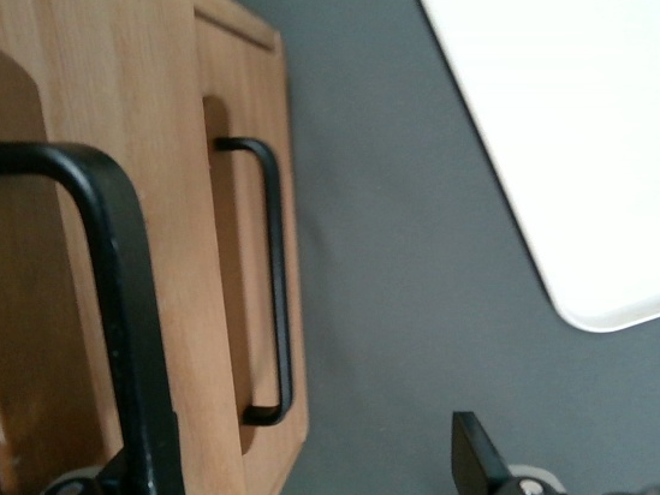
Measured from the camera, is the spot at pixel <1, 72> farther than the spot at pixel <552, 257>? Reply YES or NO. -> NO
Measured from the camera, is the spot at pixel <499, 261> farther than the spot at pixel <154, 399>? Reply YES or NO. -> YES
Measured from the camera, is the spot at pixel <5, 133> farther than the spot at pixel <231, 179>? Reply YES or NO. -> NO
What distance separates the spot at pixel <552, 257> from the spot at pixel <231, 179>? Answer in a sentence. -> My estimate is 24.3 cm.
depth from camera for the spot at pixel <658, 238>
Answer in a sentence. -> The camera is 32.6 cm from the spot at pixel <658, 238>.
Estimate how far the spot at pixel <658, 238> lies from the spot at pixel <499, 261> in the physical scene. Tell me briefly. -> Around 11.0 cm.
